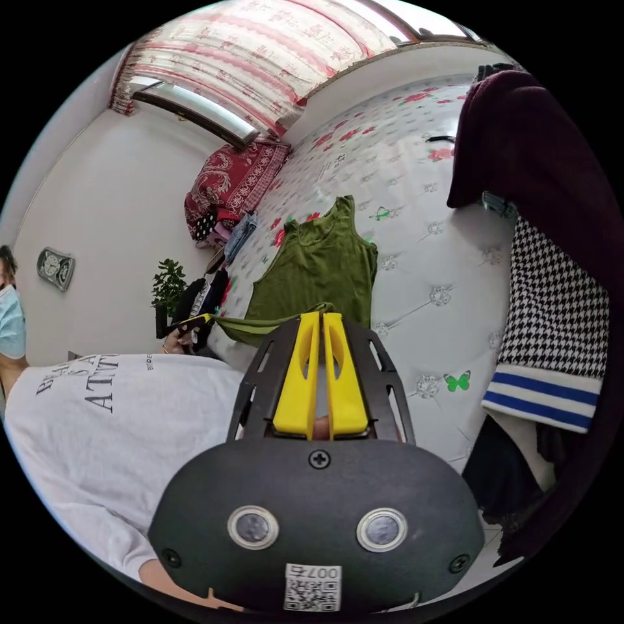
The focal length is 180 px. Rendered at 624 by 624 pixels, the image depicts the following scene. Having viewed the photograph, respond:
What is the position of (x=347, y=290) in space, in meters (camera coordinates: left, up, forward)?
(-0.103, 0.076, 0.494)

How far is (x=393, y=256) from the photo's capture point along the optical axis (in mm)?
437

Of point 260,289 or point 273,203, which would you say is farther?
point 273,203

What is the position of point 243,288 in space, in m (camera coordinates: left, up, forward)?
(0.411, 0.180, 1.079)

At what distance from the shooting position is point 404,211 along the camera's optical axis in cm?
45.2

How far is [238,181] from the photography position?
5.409 feet

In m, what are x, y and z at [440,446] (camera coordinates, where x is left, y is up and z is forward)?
(-0.232, -0.229, 0.228)

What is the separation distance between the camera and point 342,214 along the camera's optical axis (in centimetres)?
63.4

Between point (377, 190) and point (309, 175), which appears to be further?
point (309, 175)

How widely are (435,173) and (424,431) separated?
2.390 feet

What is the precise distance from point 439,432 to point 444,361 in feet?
0.433

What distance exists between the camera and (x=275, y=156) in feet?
5.987

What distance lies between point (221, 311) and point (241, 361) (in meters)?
0.608

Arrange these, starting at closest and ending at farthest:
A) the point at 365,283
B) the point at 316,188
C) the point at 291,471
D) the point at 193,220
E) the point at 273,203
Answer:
the point at 291,471 → the point at 365,283 → the point at 316,188 → the point at 273,203 → the point at 193,220

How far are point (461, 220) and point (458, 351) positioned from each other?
323 mm

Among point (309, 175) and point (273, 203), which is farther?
point (273, 203)

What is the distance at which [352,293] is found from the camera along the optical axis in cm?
47.6

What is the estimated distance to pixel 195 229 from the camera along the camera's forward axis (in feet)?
6.318

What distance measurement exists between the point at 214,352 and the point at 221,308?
0.342 m

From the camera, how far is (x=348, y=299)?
47.9cm

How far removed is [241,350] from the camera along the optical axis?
2.678ft

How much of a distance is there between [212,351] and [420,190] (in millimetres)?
1382

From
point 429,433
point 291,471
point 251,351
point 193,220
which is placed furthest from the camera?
point 193,220
